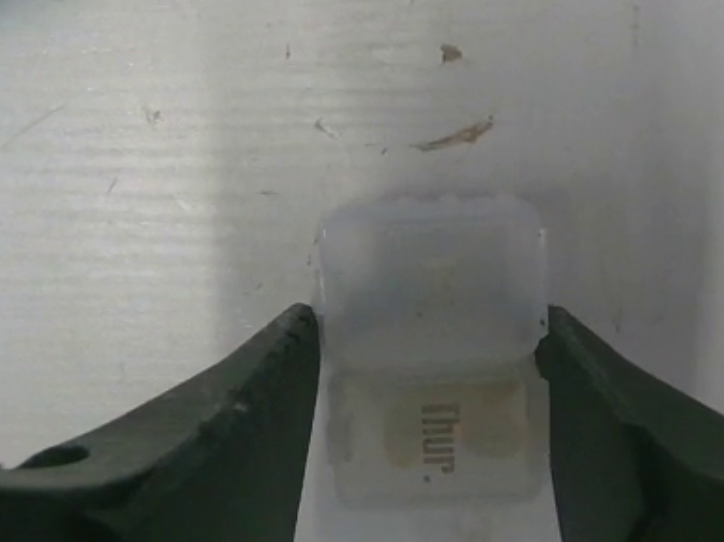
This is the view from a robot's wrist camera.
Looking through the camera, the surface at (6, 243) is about 15.9 centimeters away.
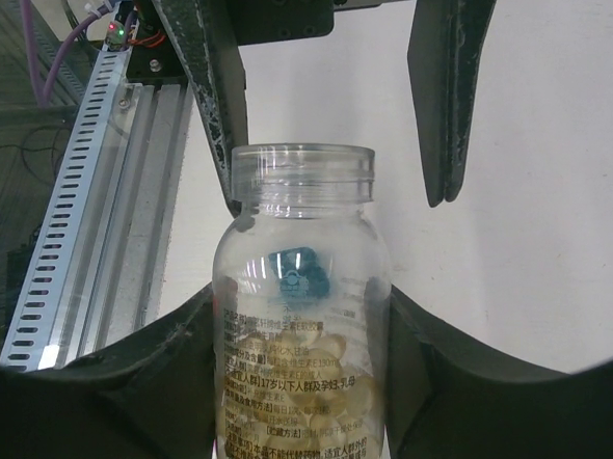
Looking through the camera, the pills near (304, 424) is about 9.3 centimeters away.
